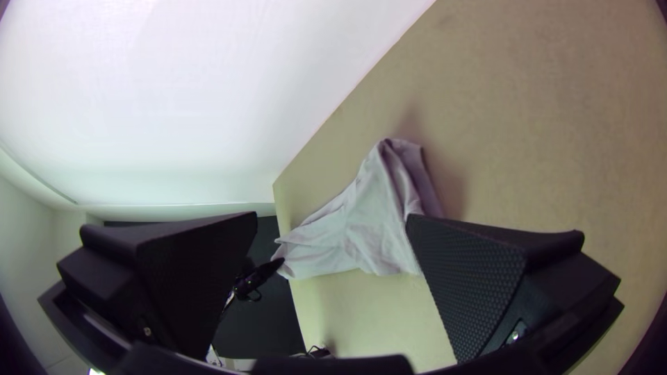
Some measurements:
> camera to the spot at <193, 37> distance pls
28.6 cm
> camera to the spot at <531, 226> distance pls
17.4 cm
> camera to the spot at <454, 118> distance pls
26.8 cm
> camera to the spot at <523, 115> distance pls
18.5 cm
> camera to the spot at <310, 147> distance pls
64.5 cm
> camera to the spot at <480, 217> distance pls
23.3 cm
